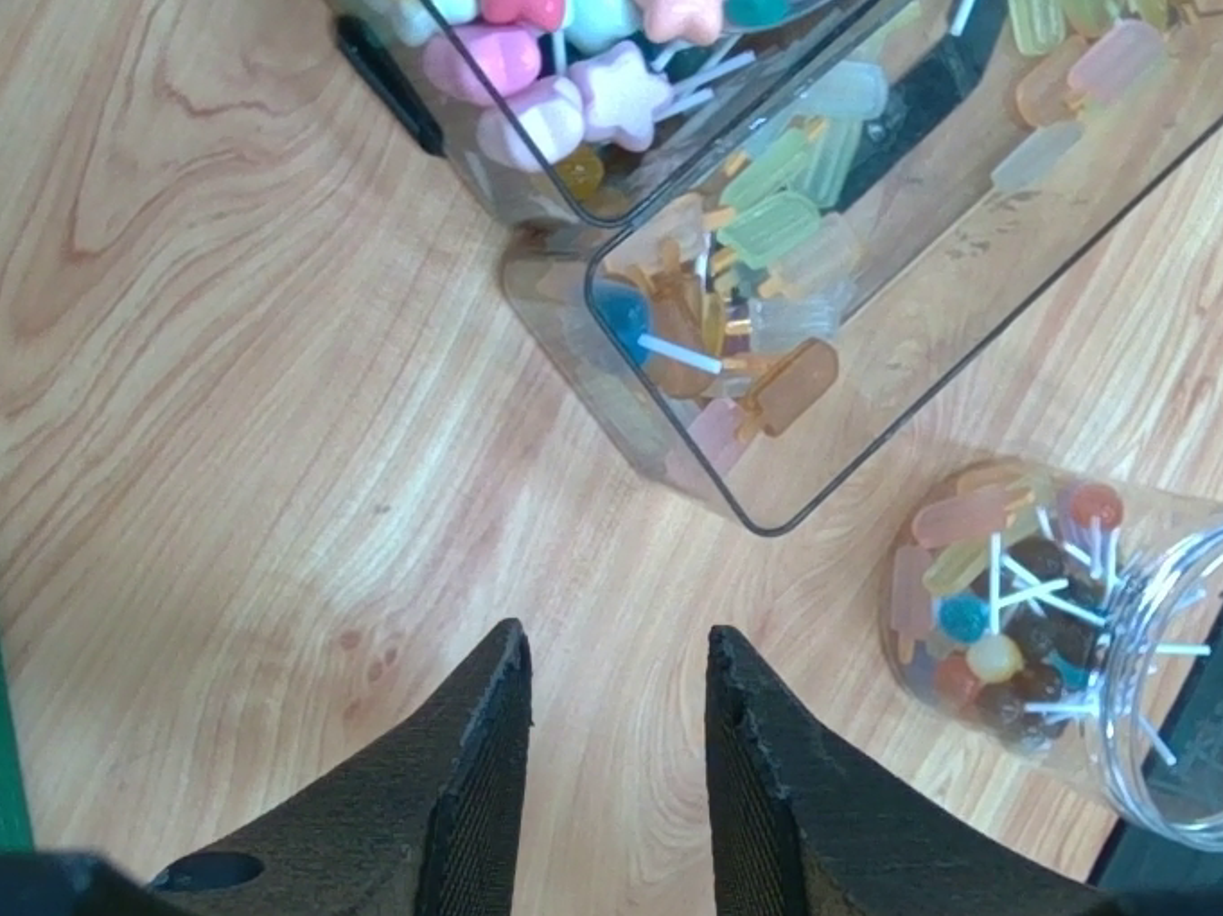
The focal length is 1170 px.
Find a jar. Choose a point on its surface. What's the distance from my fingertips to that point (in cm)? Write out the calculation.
Where the fingertips would meet: pixel (617, 659), depth ≈ 14.9 cm
Jar: pixel (1130, 622), depth ≈ 27.3 cm
Forward = object depth - fingertip depth = 27.3 - 14.9 = 12.4 cm
Right of the fingertips ≈ 12.0 cm
Down from the fingertips ≈ 0.7 cm
Total distance = √(forward² + right² + down²) = √(12.4² + 12.0² + 0.7²) = 17.3 cm
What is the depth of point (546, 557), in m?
0.311
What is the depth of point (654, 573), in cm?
32.5
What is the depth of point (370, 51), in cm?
26.6
